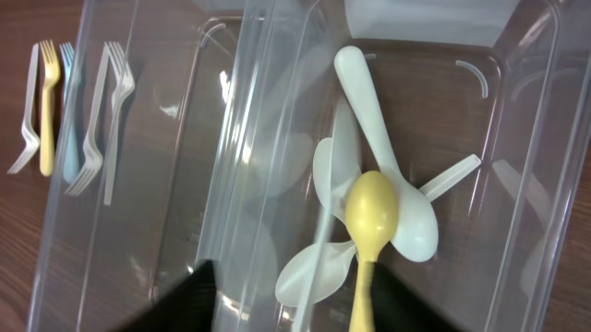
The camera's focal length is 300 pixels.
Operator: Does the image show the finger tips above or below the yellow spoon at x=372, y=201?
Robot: In the image, the finger tips are below the yellow spoon at x=372, y=201.
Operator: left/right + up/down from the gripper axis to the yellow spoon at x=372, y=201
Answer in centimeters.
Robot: Shift 4.7 centimeters right and 2.3 centimeters down.
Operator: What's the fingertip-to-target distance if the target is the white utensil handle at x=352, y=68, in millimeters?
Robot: 167 millimeters in a straight line.
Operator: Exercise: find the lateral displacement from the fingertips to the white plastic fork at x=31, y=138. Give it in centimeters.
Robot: I'd say 31.9 centimeters left.
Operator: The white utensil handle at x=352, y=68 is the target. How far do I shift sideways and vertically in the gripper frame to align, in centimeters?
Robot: Go 4.2 centimeters right and 4.5 centimeters up.
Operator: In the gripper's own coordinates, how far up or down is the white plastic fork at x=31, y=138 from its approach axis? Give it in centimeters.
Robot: Go 4.9 centimeters down.
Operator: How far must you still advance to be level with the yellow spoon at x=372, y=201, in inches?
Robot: 3.3 inches along the approach axis.
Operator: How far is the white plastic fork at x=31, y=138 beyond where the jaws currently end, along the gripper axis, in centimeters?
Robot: 26.7 centimeters in the pointing direction.
